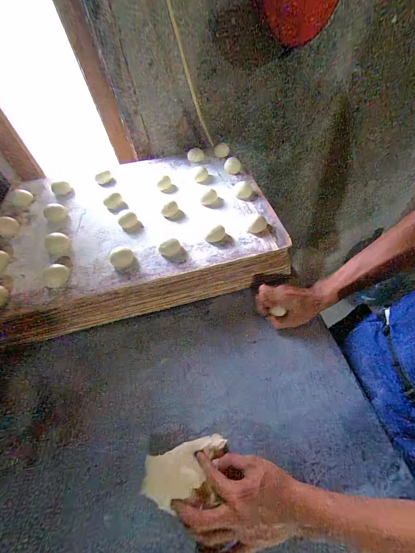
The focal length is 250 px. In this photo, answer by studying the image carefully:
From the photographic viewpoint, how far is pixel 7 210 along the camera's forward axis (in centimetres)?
62.7

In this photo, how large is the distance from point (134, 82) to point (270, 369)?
27.36 inches

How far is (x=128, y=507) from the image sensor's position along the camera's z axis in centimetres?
34.5

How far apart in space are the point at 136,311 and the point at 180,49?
1.758 feet

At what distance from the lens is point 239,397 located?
42.1 centimetres

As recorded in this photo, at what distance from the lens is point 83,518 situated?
1.116 feet

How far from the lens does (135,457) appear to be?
0.382 meters

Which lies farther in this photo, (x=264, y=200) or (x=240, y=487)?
(x=264, y=200)

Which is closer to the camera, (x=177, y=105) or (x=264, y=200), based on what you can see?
(x=264, y=200)

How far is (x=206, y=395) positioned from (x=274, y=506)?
174 mm

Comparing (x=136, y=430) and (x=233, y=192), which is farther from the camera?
(x=233, y=192)

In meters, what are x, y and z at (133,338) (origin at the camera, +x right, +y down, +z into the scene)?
(-0.143, 0.123, 0.512)

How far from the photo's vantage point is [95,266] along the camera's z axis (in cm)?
51.1

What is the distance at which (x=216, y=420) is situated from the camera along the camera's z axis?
40.1 centimetres

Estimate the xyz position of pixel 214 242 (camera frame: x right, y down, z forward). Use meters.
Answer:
(0.017, -0.066, 0.498)

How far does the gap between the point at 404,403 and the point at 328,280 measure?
0.708ft

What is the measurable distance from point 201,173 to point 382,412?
598mm

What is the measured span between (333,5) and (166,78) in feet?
1.593

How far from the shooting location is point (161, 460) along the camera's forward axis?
0.371 meters

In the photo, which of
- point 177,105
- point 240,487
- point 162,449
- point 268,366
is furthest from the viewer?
point 177,105

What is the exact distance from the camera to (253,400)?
0.417 meters

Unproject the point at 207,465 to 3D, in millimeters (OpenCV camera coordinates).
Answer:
(1, 260, 346)

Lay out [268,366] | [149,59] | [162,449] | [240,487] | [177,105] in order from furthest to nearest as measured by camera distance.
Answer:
[177,105] > [149,59] > [268,366] > [162,449] > [240,487]
